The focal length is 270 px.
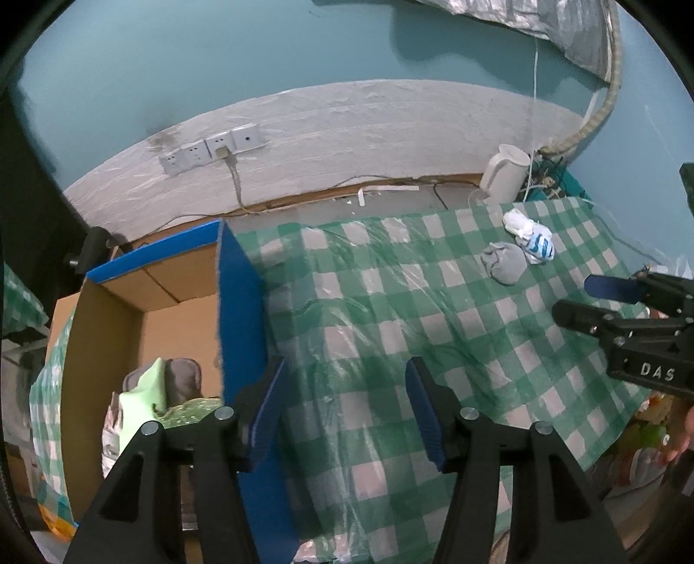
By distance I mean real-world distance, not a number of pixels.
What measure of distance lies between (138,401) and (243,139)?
73.3 cm

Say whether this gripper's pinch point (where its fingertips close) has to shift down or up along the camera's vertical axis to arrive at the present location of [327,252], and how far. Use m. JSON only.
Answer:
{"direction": "up", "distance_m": 0.083}

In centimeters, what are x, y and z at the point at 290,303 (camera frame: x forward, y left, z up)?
(28.6, 5.9, -1.2)

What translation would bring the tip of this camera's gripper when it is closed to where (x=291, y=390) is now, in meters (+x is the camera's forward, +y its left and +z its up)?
(0.107, 0.050, -0.059)

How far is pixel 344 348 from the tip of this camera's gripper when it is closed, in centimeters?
13.0

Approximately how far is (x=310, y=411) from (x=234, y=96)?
29.67 inches

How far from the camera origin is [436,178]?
0.91 metres

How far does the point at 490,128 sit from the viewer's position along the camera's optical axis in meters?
0.71

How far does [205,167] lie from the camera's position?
69.6cm

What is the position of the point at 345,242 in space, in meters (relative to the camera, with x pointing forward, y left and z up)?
(0.322, -0.001, 0.061)

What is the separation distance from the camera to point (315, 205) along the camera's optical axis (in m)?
0.90

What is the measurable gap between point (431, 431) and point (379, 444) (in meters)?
0.17

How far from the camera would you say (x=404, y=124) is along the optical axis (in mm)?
698

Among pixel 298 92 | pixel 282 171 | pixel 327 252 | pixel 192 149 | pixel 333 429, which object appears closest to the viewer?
pixel 333 429

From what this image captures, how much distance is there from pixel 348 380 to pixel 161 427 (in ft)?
0.64

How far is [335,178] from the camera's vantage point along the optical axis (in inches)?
33.62

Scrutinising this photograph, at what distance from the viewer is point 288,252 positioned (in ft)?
1.05

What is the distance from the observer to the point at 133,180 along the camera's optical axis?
63.0cm

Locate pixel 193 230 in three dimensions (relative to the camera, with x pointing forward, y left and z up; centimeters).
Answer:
(21.8, 14.4, 5.9)

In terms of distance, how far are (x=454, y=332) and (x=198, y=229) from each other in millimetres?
290

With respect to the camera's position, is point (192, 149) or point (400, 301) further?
point (192, 149)

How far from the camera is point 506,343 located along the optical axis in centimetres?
27.3

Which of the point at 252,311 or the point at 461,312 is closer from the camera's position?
the point at 252,311

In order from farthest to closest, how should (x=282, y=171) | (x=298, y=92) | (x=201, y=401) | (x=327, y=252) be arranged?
1. (x=282, y=171)
2. (x=298, y=92)
3. (x=327, y=252)
4. (x=201, y=401)

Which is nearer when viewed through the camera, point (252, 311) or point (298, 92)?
point (252, 311)

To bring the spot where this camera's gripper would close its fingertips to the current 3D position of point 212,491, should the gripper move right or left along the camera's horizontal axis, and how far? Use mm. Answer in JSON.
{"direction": "left", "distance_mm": 31}

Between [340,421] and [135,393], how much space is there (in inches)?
8.27
